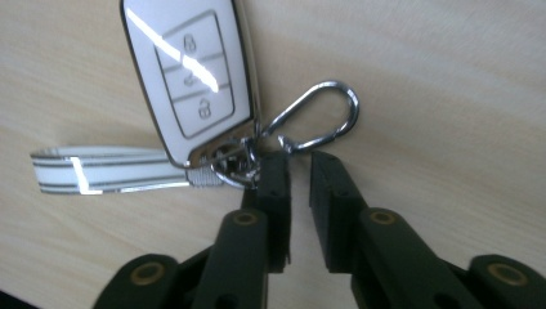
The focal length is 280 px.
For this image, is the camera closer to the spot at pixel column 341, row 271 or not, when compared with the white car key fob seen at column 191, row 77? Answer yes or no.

yes

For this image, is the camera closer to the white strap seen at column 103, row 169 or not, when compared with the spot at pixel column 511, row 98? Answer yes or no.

no

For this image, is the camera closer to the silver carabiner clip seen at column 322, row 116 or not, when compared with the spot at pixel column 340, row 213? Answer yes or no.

no

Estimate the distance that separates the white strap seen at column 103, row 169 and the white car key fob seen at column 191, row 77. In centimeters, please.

6.4 cm

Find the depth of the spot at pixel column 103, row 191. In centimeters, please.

12.6 cm

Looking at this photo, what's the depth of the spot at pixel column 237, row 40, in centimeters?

9.4 cm

